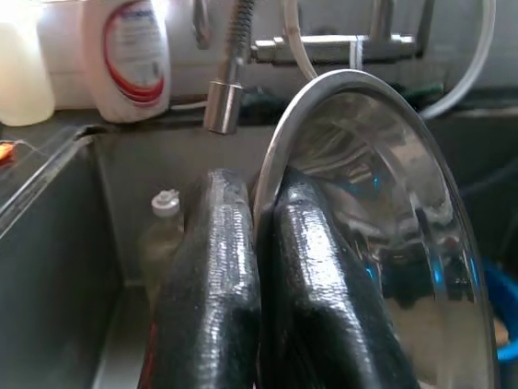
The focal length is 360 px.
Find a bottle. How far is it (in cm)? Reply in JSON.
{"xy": [126, 65], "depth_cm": 38.4}
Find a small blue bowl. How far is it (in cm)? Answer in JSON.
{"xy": [502, 288], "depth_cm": 39.9}
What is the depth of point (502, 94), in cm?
43.4
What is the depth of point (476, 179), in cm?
43.9
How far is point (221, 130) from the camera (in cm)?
24.5
